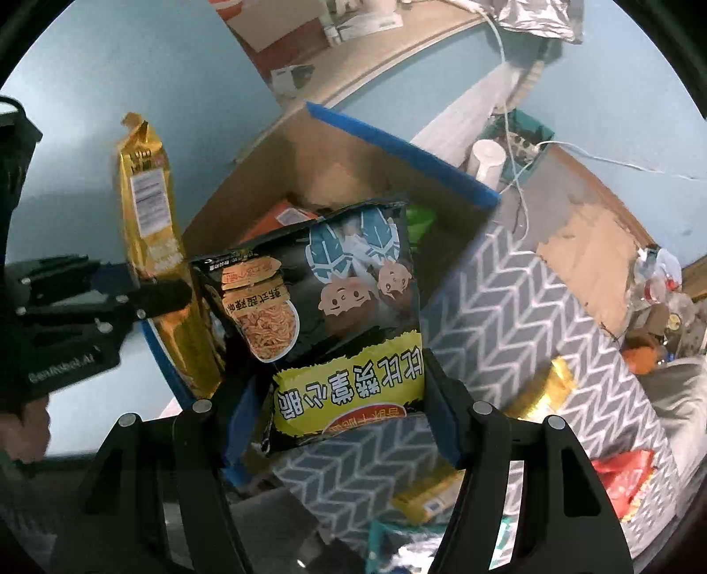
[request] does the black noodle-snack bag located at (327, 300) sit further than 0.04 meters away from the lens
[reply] yep
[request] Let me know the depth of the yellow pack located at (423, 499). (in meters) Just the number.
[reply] 0.194
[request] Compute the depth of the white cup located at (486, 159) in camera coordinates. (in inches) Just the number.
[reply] 29.1
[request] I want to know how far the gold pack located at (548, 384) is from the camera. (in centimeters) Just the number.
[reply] 19.1
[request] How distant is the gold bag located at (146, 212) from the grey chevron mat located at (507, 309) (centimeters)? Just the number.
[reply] 31.1
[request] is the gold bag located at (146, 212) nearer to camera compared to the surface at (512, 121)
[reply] yep
